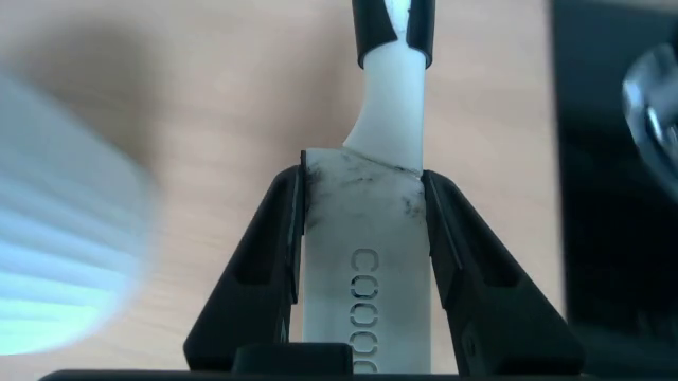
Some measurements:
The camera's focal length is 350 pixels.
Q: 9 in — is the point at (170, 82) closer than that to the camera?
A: nope
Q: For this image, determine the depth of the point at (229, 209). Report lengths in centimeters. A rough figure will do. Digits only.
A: 31
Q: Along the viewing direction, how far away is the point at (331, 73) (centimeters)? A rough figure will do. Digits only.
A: 39
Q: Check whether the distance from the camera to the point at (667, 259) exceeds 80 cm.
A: nope
